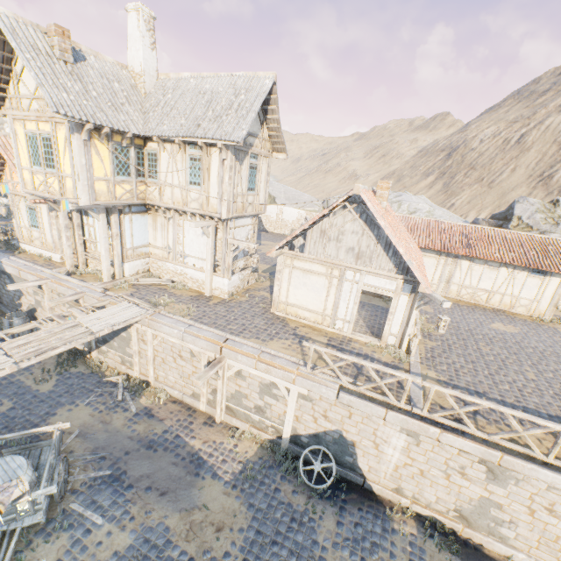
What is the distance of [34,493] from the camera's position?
6637 mm

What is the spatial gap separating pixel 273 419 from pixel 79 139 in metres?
12.6

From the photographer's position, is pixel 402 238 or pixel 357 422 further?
pixel 402 238

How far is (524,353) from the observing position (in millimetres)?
12453

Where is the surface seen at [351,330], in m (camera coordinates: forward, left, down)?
(11.81, -2.97, 2.09)

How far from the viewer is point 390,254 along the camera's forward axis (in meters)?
10.3

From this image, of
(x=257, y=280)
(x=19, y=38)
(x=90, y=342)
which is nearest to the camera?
(x=19, y=38)

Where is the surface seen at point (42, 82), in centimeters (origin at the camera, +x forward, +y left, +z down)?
(934, 793, -658)

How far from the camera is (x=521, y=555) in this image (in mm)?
7742

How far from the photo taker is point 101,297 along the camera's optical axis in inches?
482

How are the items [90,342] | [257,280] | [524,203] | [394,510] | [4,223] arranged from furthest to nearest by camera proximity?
[524,203] > [4,223] > [257,280] > [90,342] > [394,510]

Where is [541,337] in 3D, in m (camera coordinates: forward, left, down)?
(14.34, -13.34, 2.89)

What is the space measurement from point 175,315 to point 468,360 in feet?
39.7

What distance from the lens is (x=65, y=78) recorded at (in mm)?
10219

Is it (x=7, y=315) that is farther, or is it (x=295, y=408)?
(x=7, y=315)

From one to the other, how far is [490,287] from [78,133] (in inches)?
882

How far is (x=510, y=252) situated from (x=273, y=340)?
15.5 m

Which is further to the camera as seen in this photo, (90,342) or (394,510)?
(90,342)

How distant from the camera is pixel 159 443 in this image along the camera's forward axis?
9859mm

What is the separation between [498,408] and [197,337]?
9344mm

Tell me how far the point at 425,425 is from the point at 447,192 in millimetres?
56116

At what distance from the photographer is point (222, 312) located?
41.4ft

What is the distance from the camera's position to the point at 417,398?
8.75 m
